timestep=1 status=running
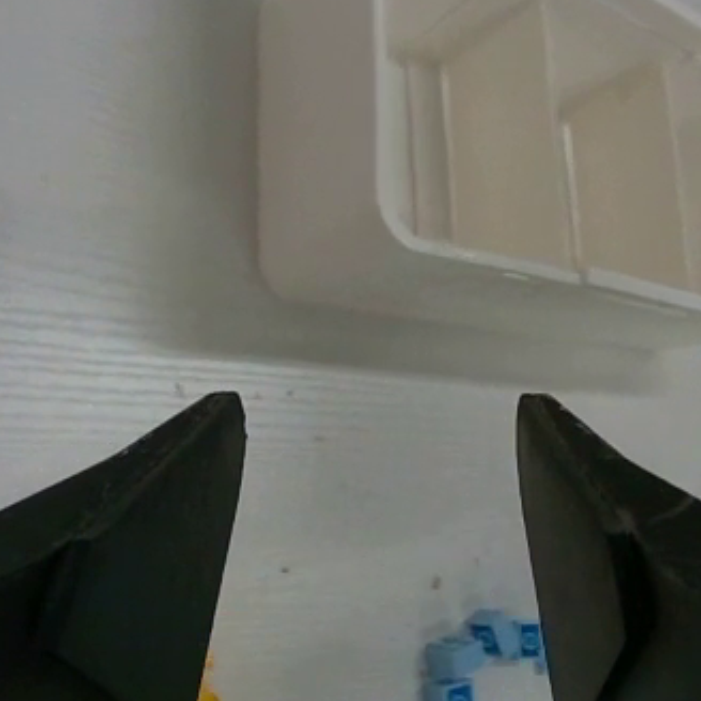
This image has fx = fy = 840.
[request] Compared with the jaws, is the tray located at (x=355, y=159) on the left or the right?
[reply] left
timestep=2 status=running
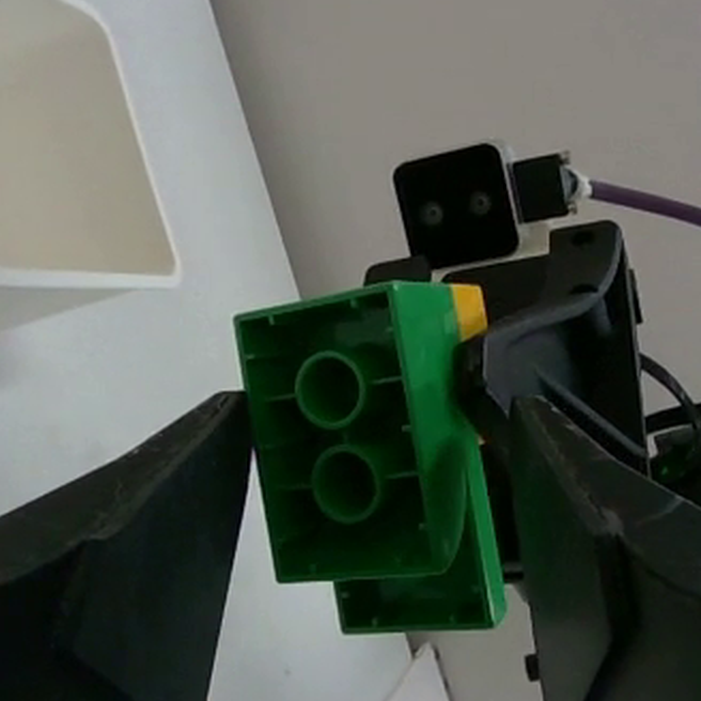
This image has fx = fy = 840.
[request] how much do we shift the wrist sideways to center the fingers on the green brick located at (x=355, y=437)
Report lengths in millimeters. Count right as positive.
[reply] -6
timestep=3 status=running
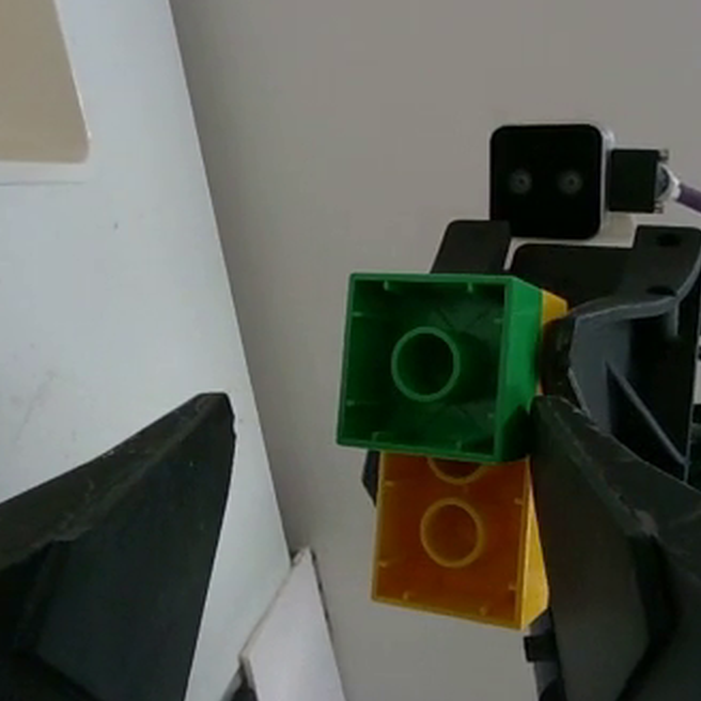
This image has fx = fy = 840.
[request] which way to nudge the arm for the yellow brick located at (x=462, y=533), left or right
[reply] right
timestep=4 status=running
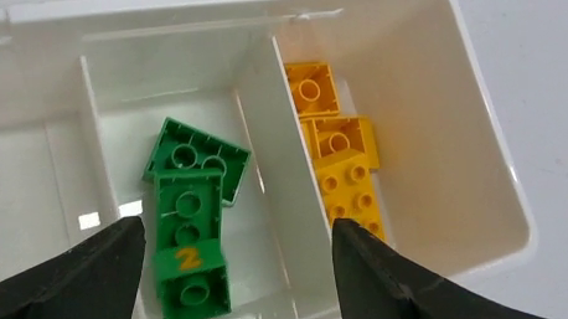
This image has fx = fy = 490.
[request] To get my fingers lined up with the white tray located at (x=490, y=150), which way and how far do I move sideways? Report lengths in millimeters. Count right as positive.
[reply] 114
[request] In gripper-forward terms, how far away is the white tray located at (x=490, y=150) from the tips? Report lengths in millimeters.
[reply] 71
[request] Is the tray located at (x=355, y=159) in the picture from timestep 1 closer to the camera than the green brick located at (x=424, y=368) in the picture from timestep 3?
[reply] no
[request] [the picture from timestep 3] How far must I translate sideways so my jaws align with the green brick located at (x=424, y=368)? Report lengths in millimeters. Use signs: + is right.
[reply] 6
